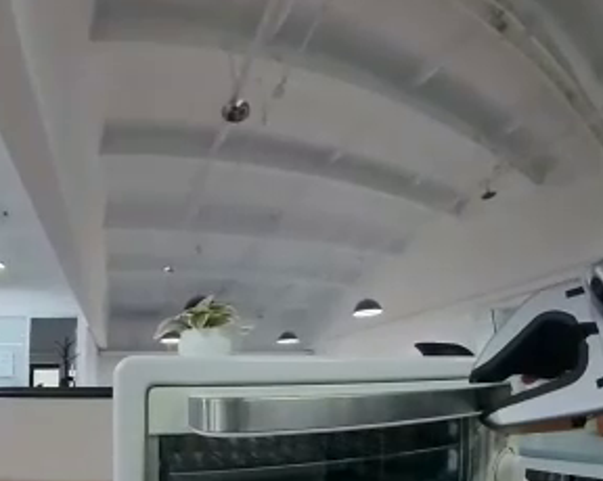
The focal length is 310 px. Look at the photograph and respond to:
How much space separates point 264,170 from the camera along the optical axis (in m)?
4.19

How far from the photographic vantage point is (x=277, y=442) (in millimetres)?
193

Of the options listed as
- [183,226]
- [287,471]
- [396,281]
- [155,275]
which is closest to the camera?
[287,471]

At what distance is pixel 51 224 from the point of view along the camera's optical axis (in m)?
1.72

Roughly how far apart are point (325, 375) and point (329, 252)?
5.96m

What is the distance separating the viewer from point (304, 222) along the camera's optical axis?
5324 millimetres

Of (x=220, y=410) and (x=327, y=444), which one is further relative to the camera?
(x=327, y=444)

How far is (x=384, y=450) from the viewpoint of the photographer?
23.7 centimetres

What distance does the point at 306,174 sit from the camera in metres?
4.21

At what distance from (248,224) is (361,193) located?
65.94 inches

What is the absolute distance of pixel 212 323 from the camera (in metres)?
0.33

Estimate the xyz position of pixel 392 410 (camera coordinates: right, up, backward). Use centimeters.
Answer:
(6.3, -9.7, -18.8)

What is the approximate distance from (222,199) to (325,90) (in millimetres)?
1918

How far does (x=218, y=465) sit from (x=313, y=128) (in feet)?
12.82

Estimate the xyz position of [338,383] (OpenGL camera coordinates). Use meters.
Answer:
(0.031, -0.097, -0.220)

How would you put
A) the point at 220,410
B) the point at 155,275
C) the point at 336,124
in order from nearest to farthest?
1. the point at 220,410
2. the point at 336,124
3. the point at 155,275

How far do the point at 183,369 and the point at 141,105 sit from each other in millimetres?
3458

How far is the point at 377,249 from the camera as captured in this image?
21.125 ft

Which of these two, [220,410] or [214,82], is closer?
[220,410]

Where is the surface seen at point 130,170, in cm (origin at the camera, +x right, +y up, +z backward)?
(-188.0, 94.4, -351.7)

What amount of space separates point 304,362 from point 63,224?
7.255 ft

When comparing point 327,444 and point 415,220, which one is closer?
point 327,444

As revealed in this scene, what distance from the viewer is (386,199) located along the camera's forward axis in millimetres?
5196
